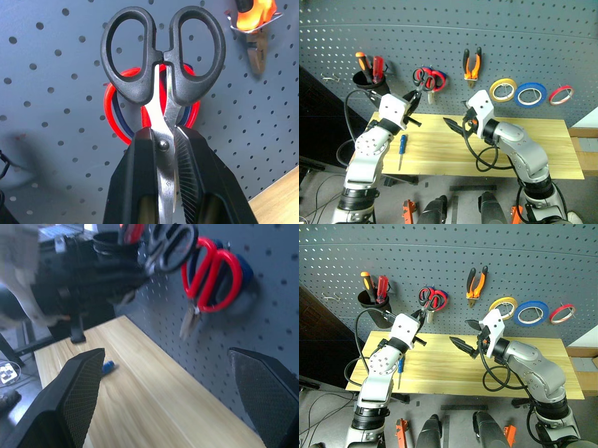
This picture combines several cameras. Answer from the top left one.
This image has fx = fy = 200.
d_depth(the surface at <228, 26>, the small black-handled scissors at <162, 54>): 10 cm
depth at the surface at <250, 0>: 18 cm
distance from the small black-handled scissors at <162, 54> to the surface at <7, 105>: 15 cm
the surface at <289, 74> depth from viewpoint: 25 cm
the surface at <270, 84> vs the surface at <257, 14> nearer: the surface at <257, 14>
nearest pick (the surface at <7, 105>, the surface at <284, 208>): the surface at <7, 105>
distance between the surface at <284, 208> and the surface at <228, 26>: 26 cm
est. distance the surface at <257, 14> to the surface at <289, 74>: 11 cm
